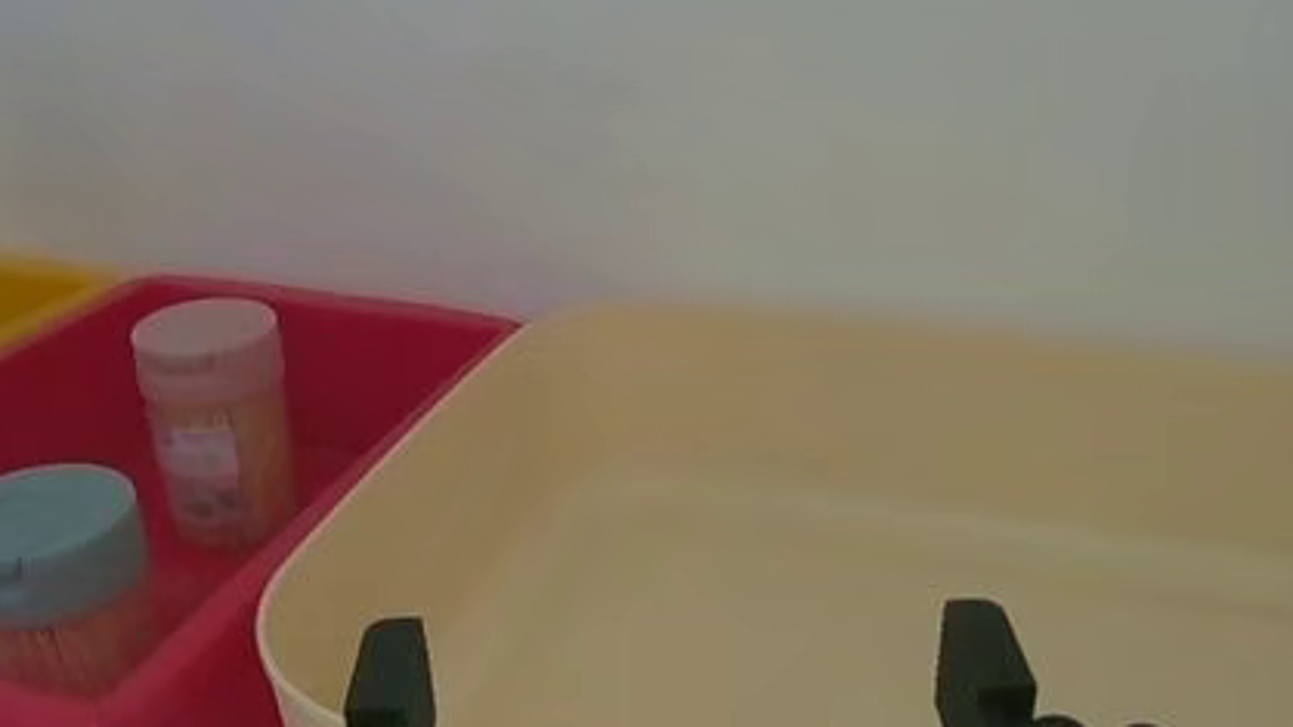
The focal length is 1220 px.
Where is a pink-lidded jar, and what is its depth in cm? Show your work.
Pixel: (208, 354)
Edges: (151, 436), (285, 412)
Size in the image = sqrt((285 - 151)^2 + (436 - 412)^2) = 136 px
True size ≈ 4.6 cm
Depth = focal length * true size / size in the image = 1220 * 4.6 / 136 = 41.3 cm
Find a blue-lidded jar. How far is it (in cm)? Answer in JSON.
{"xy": [44, 552], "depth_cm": 30.0}
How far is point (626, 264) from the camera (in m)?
0.480
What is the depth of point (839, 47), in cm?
42.1
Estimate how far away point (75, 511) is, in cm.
31.6
